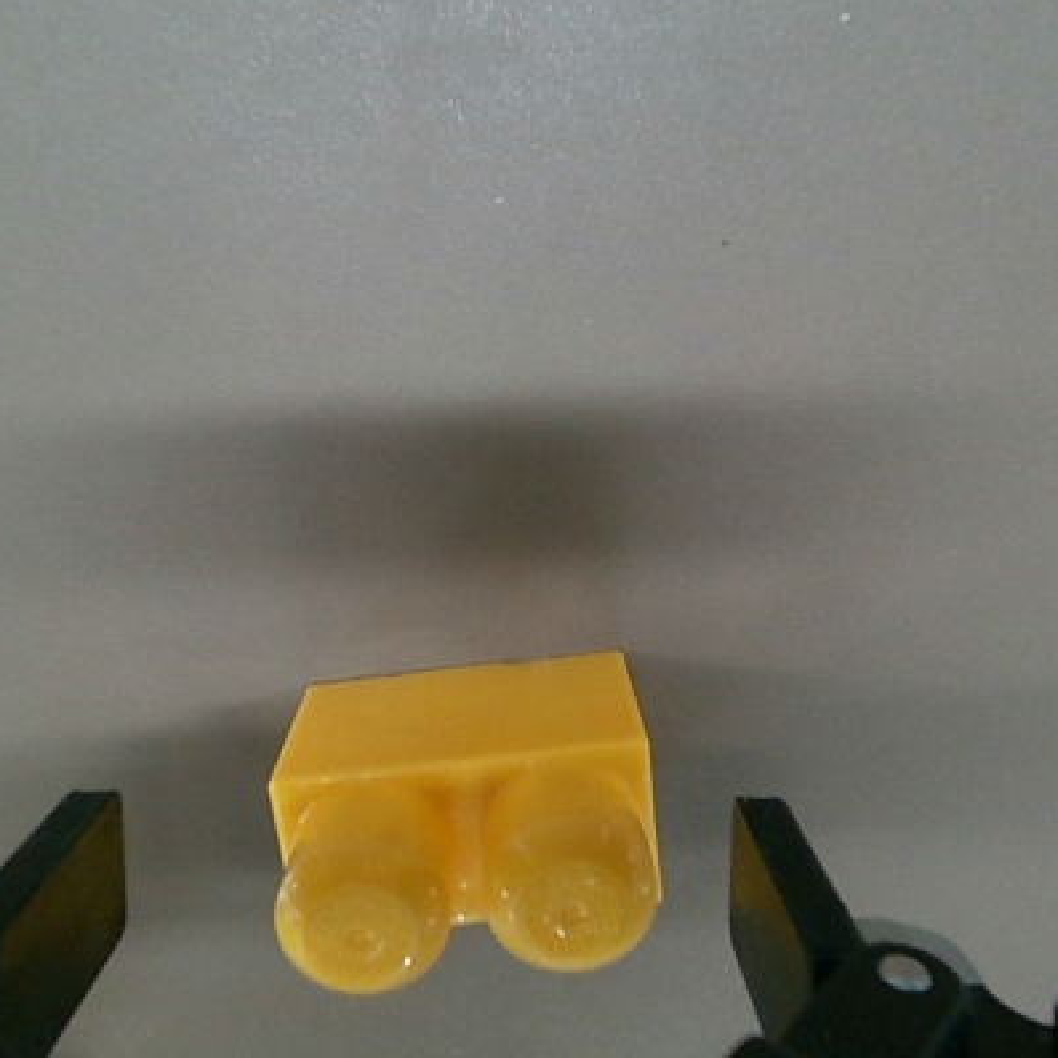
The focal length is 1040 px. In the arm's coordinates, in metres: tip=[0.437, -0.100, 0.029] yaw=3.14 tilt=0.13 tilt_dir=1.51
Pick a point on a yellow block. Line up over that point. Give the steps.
Yellow block: at (443, 798)
Going straight down, the gripper lands at: (431, 820)
Offset right in the image: about 0.002 m
Offset up in the image: about 0.003 m
Image right, in the arm's axes = (cos(yaw), sin(yaw)) = (cos(3.14), sin(3.14)) = (-1.000, 0.002)
Image up, in the arm's axes = (-sin(yaw), cos(yaw)) = (-0.002, -1.000)
Move = offset right * image right + offset up * image up = 0.002 * (-1.000, 0.002) + 0.003 * (-0.002, -1.000) = (-0.002, -0.003) m
New position = tip + move = (0.437, -0.100) + (-0.002, -0.003) = (0.435, -0.103) m
Length of the move = sqrt((-0.002)^2 + (-0.003)^2) = 0.004 m
Already lined up (within 0.02 m)? 0.004 < 0.02, so yes
